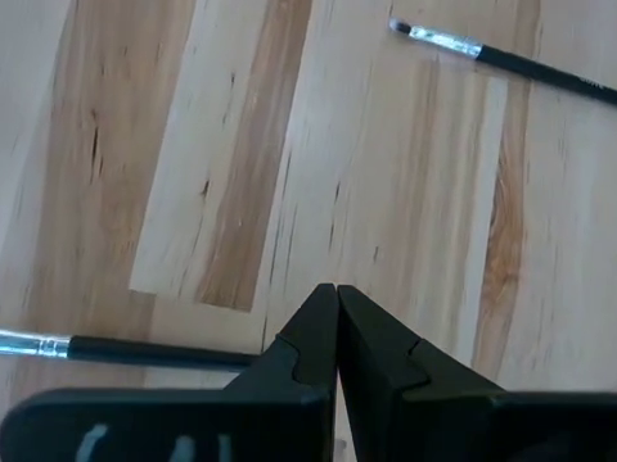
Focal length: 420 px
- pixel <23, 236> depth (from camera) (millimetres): 141
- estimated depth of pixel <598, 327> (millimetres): 172
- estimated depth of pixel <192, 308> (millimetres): 148
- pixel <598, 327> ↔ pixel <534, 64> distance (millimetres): 114
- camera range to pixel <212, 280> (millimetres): 150
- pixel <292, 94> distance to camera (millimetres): 162
